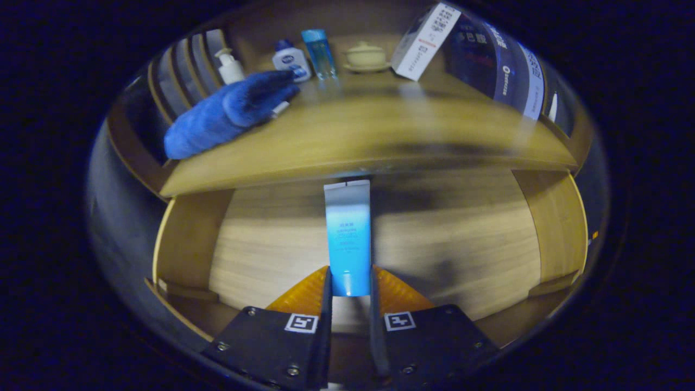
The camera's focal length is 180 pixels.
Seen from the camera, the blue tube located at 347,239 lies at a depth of 0.143 meters.
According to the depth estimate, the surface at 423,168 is 0.101 meters from the camera.
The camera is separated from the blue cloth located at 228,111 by 0.108 meters.
